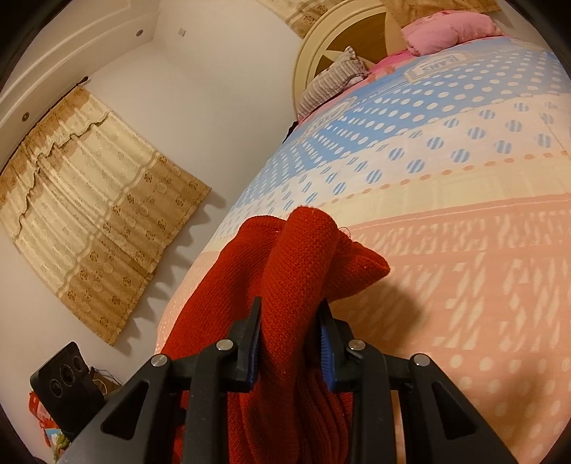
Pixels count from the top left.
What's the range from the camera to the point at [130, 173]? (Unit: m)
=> 1.33 m
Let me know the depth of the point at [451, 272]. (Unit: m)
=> 0.15 m
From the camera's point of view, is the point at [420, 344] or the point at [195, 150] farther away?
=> The point at [195, 150]
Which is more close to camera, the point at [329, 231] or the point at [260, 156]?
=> The point at [329, 231]
